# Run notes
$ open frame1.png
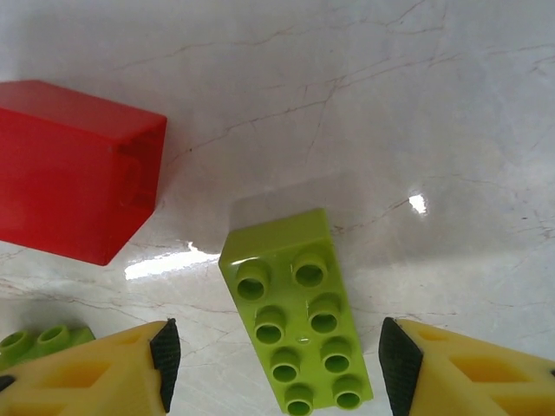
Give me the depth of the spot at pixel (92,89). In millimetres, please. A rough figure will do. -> That's 94 millimeters.
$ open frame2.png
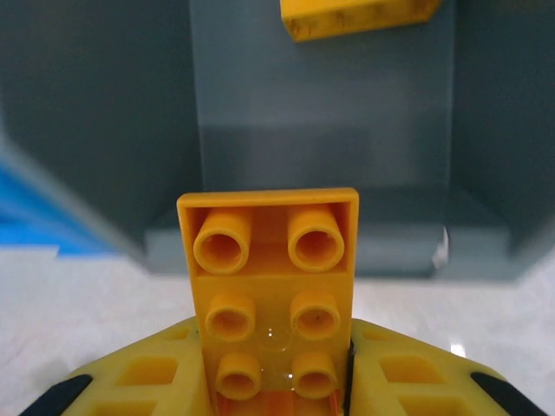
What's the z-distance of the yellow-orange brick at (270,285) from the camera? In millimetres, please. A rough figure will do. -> The camera is 65 millimeters from the yellow-orange brick at (270,285).
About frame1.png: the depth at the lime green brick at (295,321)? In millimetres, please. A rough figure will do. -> Maybe 99 millimeters.
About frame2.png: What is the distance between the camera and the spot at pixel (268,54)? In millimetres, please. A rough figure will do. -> That's 173 millimeters.
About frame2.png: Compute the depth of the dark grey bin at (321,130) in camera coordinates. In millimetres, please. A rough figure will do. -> About 175 millimeters from the camera.
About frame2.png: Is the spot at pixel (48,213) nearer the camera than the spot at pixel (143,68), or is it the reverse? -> The spot at pixel (48,213) sits closer.
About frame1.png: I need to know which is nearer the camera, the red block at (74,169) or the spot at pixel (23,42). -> The closer one is the red block at (74,169).
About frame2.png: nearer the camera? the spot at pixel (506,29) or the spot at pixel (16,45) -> The spot at pixel (16,45) is closer to the camera.
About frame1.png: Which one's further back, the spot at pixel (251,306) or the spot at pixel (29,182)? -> The spot at pixel (251,306), I'd say.
